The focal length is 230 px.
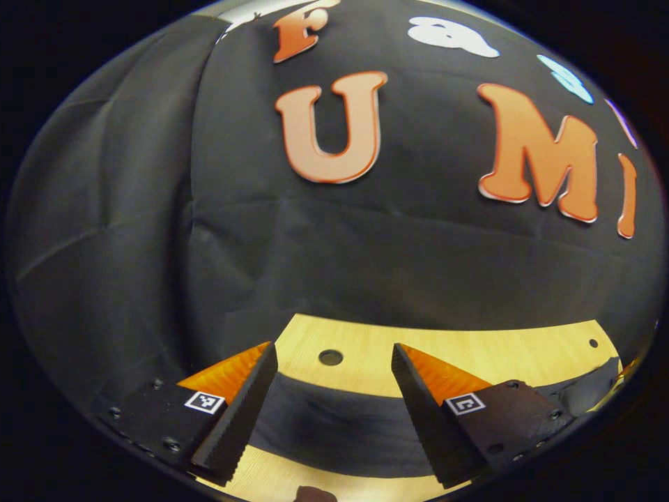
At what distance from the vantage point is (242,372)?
0.336 ft

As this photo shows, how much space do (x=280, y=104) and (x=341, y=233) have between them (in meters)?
0.388

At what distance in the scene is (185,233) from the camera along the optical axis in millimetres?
552

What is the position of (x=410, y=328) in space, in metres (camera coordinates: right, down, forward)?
(0.206, 0.236, 0.548)

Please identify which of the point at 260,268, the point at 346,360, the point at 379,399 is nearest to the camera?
the point at 379,399

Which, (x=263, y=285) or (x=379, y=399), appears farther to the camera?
(x=263, y=285)

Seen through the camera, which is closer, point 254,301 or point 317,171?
point 317,171

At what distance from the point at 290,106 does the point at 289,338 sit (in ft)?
2.119

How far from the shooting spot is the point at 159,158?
42.0 centimetres

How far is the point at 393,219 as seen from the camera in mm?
446

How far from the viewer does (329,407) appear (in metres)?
0.320

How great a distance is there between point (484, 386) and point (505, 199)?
0.436 metres

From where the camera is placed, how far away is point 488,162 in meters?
0.331

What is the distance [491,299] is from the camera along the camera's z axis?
1.475 ft

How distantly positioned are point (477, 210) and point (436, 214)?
89mm

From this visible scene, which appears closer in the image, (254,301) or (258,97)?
(258,97)

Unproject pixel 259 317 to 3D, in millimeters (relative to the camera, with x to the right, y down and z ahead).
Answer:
(-237, 237, 648)

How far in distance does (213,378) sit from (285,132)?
525 millimetres

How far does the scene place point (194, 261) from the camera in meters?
0.579

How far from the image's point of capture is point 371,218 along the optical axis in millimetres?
462

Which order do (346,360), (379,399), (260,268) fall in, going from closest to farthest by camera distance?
(379,399), (346,360), (260,268)

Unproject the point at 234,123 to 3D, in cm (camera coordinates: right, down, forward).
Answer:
(-25.8, -37.9, 44.8)

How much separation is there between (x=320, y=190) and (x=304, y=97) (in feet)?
0.851
